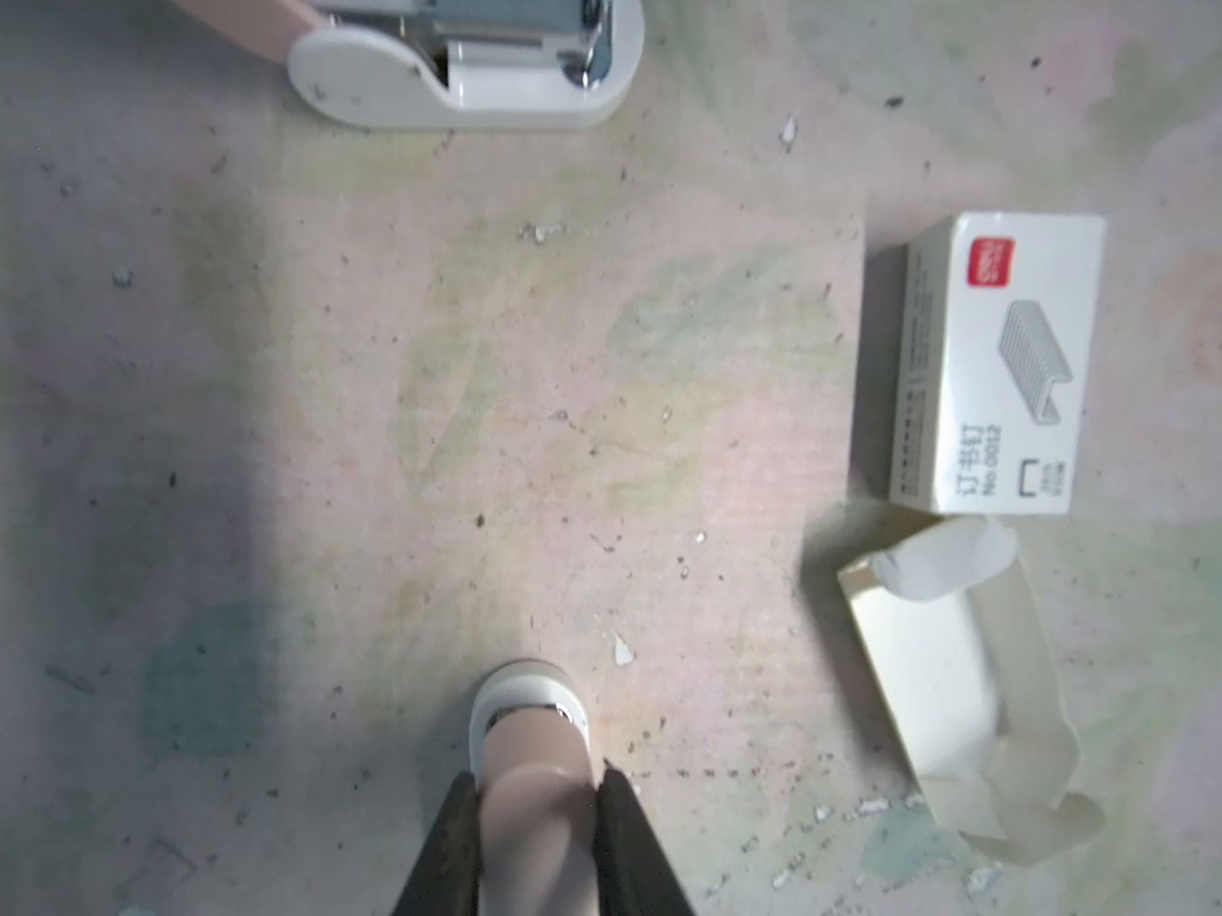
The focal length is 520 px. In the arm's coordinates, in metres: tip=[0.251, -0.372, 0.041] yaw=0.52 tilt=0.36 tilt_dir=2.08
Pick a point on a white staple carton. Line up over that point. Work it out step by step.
White staple carton: pixel (1003, 272)
Going straight down, the gripper lands at: (531, 791)
Error right in the image ≈ 0.092 m
Error up in the image ≈ 0.088 m
Image right, in the arm's axes = (cos(yaw), sin(yaw)) = (cos(0.52), sin(0.52)) = (0.868, 0.497)
Image up, in the arm's axes = (-sin(yaw), cos(yaw)) = (-0.497, 0.868)
Move = error right × image right + error up × image up = 0.092 × (0.868, 0.497) + 0.088 × (-0.497, 0.868) = (0.036, 0.122) m
Target = tip + move = (0.251, -0.372) + (0.036, 0.122) = (0.287, -0.250) m
Length of the move = √(0.036² + 0.122²) = 0.127 m
Already lined up (within 0.02 m)? 0.127 ≥ 0.02, so no
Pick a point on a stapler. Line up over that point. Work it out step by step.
Stapler: pixel (397, 55)
Going straight down, the gripper lands at: (531, 791)
Error right in the image ≈ -0.022 m
Error up in the image ≈ 0.119 m
Image right, in the arm's axes = (cos(yaw), sin(yaw)) = (cos(0.52), sin(0.52)) = (0.868, 0.497)
Image up, in the arm's axes = (-sin(yaw), cos(yaw)) = (-0.497, 0.868)
Move = error right × image right + error up × image up = -0.022 × (0.868, 0.497) + 0.119 × (-0.497, 0.868) = (-0.078, 0.092) m
Target = tip + move = (0.251, -0.372) + (-0.078, 0.092) = (0.173, -0.280) m
Length of the move = √((-0.078)² + 0.092²) = 0.121 m
Already lined up (within 0.02 m)? 0.121 ≥ 0.02, so no
